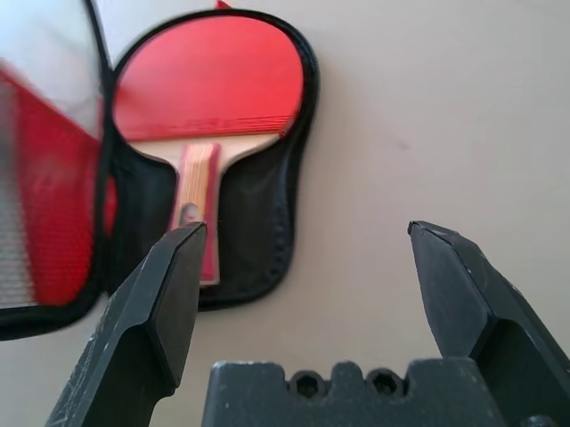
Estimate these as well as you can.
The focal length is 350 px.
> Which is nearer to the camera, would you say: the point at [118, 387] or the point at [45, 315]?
the point at [118, 387]
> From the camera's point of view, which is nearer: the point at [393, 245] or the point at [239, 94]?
the point at [393, 245]
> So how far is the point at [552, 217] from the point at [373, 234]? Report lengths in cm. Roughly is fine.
11 cm
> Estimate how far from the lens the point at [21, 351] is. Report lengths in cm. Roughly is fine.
20 cm
